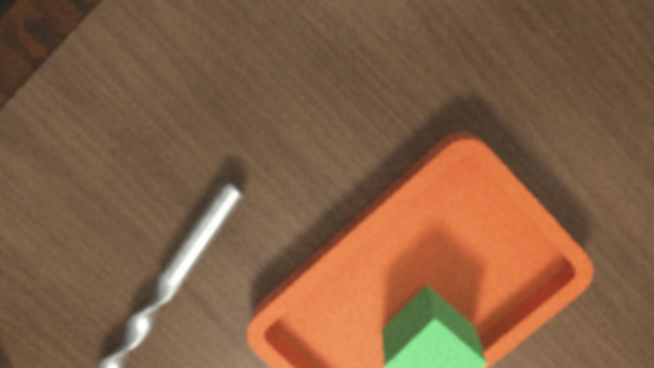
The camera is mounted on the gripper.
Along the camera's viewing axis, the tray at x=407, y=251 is 29.1 cm out.
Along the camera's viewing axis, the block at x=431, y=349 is 27.0 cm out.
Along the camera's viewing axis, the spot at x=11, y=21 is 92.7 cm out.
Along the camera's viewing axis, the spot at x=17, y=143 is 28.9 cm out.
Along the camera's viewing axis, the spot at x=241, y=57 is 27.2 cm out.
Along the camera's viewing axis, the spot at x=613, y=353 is 30.5 cm out.
